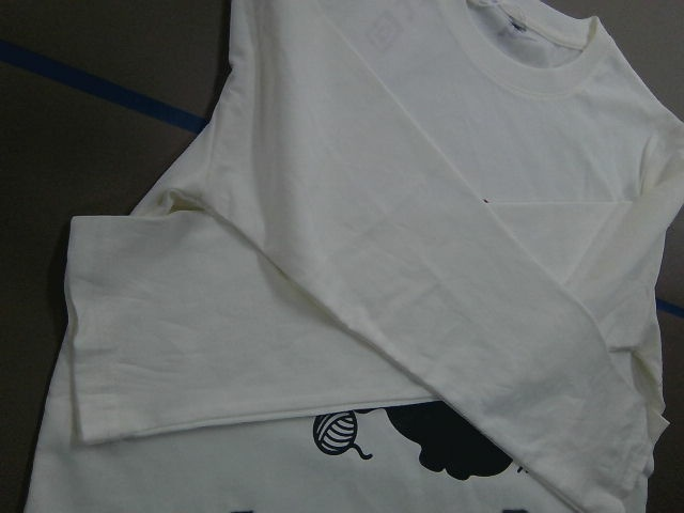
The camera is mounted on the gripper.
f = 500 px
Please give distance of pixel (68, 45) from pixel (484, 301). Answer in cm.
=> 30.5 centimeters.
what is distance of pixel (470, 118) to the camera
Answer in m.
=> 0.372 meters.
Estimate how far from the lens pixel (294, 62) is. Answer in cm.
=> 30.8 centimeters.
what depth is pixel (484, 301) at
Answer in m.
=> 0.368 meters.
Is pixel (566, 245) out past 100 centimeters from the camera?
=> No.
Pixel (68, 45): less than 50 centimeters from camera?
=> Yes.
